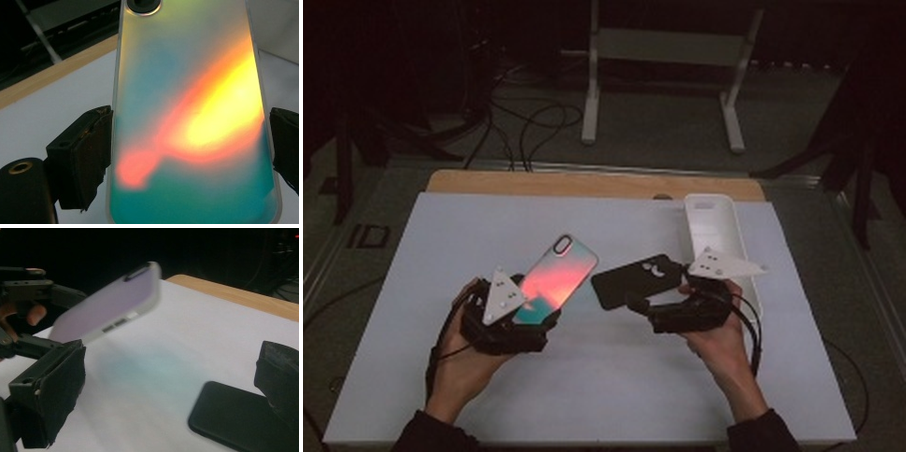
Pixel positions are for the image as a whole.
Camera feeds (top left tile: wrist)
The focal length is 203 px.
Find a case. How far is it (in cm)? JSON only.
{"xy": [193, 117], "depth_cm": 8.5}
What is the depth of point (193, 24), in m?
0.098
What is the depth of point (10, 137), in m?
0.289
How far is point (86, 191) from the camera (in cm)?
6.8
